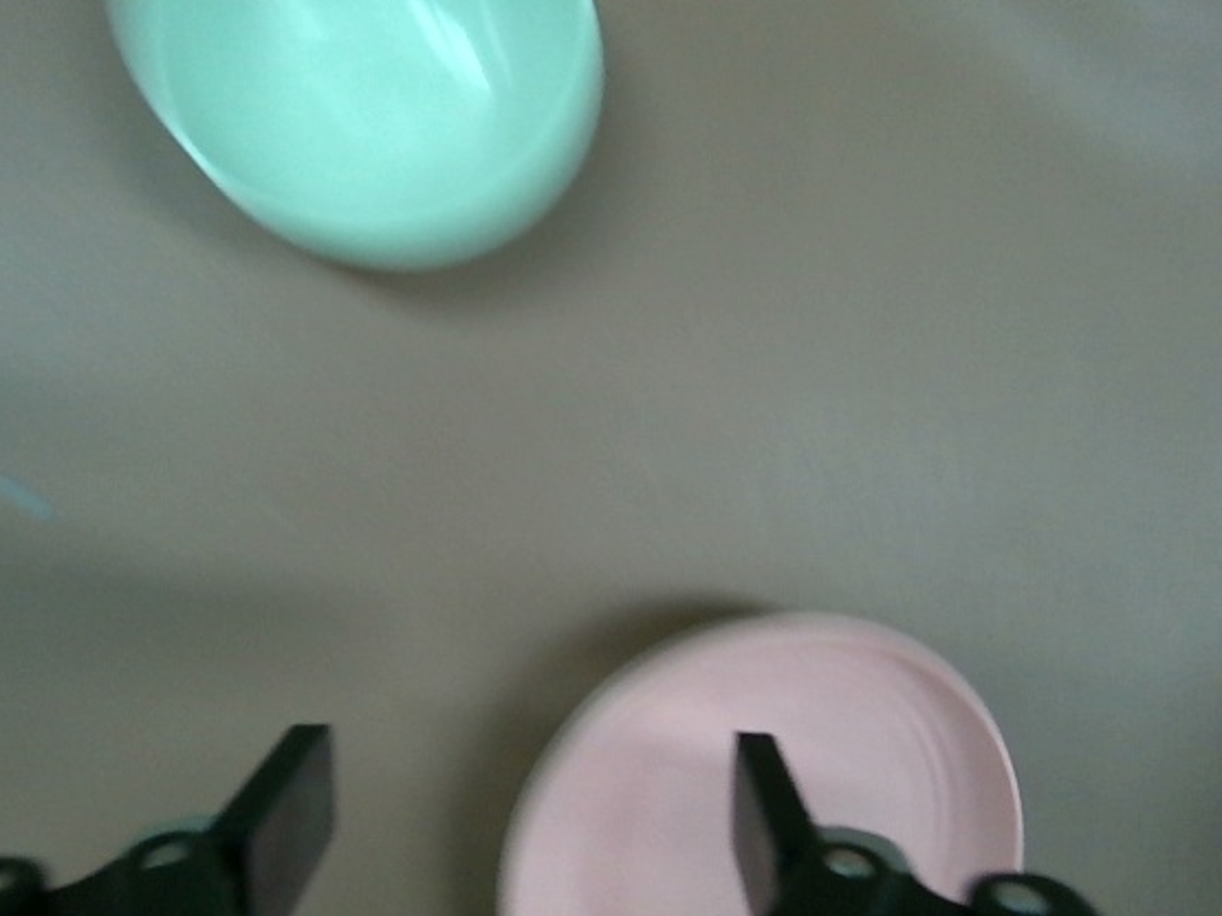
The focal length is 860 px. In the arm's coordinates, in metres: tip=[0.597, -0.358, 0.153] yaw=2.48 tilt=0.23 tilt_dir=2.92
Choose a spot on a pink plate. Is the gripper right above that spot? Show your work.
Pink plate: at (877, 751)
Going straight down, the gripper lands at: (475, 644)
Error right in the image ~ 0.147 m
Error up in the image ~ -0.045 m
Image right, in the arm's axes = (cos(yaw), sin(yaw)) = (cos(2.48), sin(2.48)) = (-0.789, 0.614)
Image up, in the arm's axes = (-sin(yaw), cos(yaw)) = (-0.614, -0.789)
Move = error right * image right + error up * image up = 0.147 * (-0.789, 0.614) + (-0.045) * (-0.614, -0.789) = (-0.088, 0.126) m
New position = tip + move = (0.597, -0.358) + (-0.088, 0.126) = (0.509, -0.232) m
Length of the move = sqrt((-0.088)**2 + 0.126**2) = 0.154 m
Lined up (within 0.02 m)? 0.154 >= 0.02, so no
